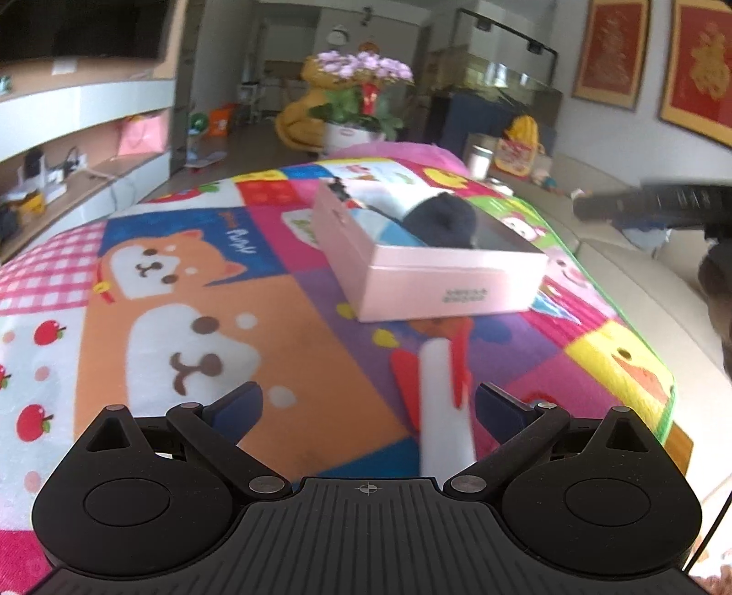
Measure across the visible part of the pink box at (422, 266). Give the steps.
True span ≈ 23.4 cm
Opposite edges: (319, 245), (537, 290)
Span in pixels = √((537 − 319)² + (290 − 245)²) = 223 px
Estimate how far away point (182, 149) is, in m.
2.14
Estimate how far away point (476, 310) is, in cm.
31.1
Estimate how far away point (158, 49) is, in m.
1.40
